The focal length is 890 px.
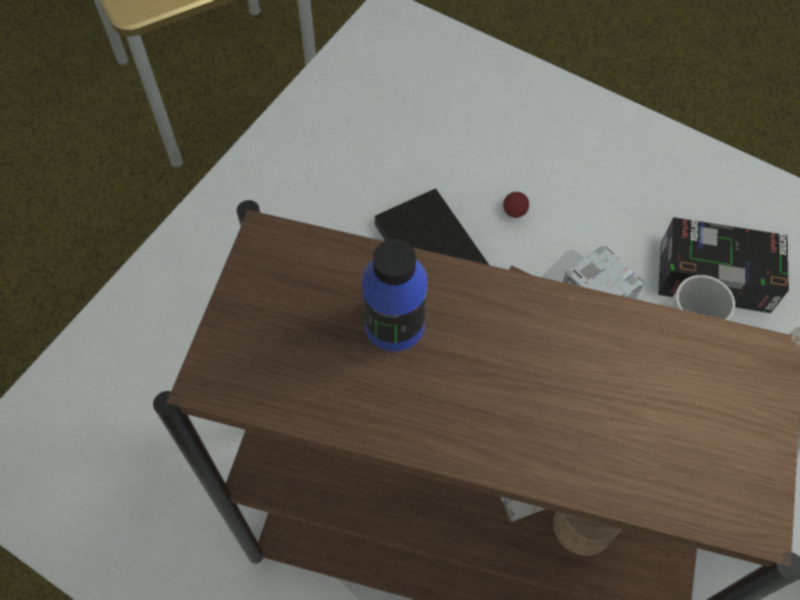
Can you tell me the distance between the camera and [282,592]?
3.576 feet

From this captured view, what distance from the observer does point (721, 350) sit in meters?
0.696

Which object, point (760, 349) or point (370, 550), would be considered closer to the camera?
point (760, 349)

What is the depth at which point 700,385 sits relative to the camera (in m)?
0.682

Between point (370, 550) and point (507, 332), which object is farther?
point (370, 550)

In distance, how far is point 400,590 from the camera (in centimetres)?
107.7

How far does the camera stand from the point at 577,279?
1070 mm

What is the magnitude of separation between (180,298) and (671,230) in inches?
27.92

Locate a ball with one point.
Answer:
[516, 204]

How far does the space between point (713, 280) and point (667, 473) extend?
0.615 metres

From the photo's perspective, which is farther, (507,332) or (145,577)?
(145,577)

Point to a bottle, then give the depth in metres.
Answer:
(394, 296), 0.627 metres

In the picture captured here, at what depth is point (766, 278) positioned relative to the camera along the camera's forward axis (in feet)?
4.030

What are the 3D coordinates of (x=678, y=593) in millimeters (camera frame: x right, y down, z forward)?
(262, 277, 843)

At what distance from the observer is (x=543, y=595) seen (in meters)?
1.076

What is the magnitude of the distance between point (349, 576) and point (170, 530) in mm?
236

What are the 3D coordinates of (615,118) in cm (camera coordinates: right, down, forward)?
(35.0, -29.4, 145.0)

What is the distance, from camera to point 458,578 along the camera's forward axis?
1.085 m

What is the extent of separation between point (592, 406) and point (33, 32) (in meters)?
2.217
